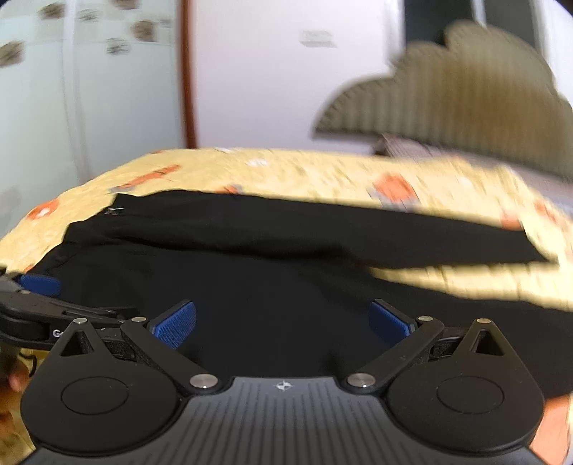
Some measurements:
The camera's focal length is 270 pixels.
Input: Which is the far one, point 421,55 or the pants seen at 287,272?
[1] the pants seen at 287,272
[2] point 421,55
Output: 2
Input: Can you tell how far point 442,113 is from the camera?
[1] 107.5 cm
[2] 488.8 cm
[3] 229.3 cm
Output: 1
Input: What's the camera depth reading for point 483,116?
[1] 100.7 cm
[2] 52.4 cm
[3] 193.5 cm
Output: 1
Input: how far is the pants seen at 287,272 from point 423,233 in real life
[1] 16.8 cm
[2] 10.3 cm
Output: 1
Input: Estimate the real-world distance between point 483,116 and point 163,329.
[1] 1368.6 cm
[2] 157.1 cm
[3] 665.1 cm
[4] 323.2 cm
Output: 2
